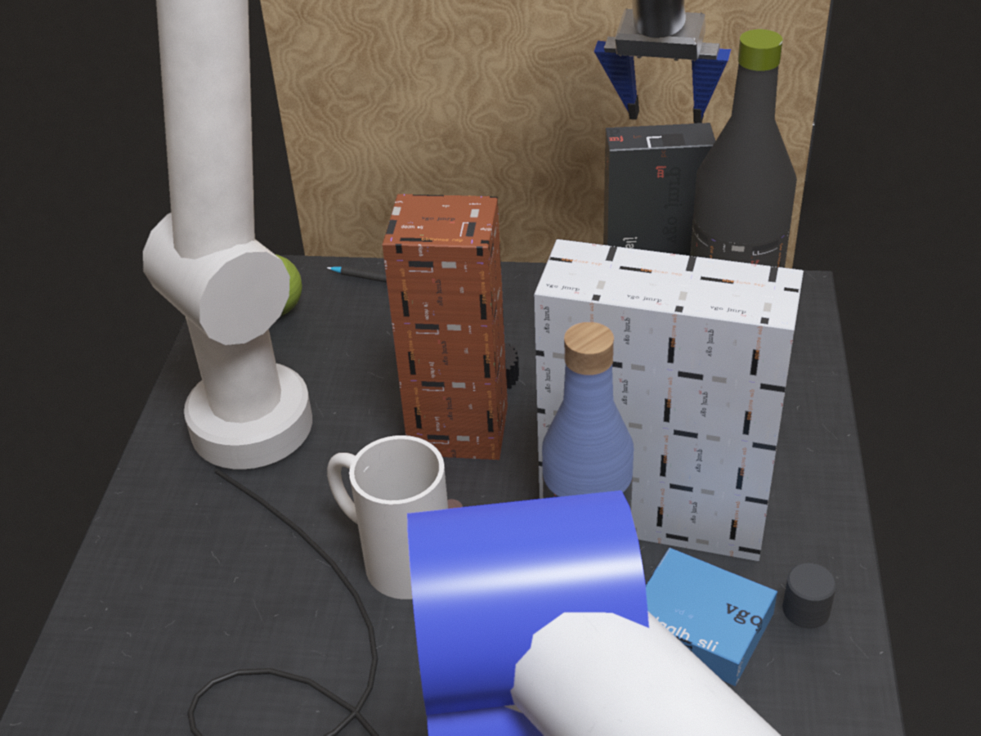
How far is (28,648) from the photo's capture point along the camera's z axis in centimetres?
195.2

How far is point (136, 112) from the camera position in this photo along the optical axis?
126.29 inches

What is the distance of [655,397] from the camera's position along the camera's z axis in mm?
838

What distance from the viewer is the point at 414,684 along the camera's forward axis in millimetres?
849

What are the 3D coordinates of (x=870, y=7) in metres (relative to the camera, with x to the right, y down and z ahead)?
(1.054, -1.000, 3.468)

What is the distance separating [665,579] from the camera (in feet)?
2.87

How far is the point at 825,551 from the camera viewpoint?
0.92 meters

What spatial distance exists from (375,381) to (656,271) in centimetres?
34.5

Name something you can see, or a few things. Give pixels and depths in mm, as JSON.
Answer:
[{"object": "box", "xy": [710, 611], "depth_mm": 851}]

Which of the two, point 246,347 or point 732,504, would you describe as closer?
point 732,504

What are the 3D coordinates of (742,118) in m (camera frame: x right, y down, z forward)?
(0.185, -0.182, 0.915)

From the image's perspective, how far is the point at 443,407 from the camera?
97.2 centimetres

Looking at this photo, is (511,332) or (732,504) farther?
(511,332)

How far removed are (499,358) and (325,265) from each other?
31.0 cm

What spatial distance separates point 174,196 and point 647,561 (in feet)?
1.41

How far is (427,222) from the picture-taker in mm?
891

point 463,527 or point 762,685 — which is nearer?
point 463,527

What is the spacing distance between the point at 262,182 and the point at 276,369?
2.00 metres
